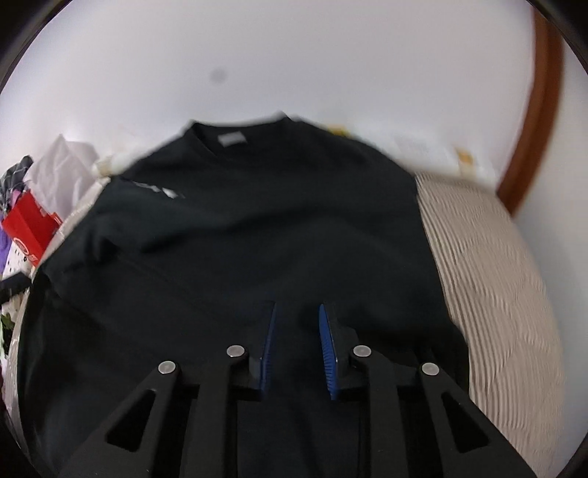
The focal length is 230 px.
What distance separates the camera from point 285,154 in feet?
0.991

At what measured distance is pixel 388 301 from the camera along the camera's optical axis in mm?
166

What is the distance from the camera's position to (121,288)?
0.176 metres

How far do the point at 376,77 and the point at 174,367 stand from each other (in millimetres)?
438

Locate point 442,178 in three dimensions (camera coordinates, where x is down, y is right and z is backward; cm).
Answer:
(-12.4, 26.8, -34.3)

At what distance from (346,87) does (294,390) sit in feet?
1.368

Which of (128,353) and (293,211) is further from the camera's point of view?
(293,211)

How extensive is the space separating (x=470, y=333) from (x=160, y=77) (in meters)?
0.605

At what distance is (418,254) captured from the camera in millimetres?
196

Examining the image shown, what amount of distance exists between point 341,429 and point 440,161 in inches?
16.76

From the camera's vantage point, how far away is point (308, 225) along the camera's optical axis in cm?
22.8

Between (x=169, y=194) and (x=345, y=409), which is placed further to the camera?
(x=169, y=194)

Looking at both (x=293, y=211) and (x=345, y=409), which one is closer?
(x=345, y=409)

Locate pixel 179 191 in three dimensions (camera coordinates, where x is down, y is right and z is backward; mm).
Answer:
(-75, -165, -274)

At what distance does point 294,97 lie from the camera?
327 mm

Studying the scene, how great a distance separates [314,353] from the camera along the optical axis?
147mm

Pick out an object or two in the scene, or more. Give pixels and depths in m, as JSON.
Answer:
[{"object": "shirt", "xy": [257, 228], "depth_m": 0.227}]

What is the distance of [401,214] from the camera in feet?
0.775
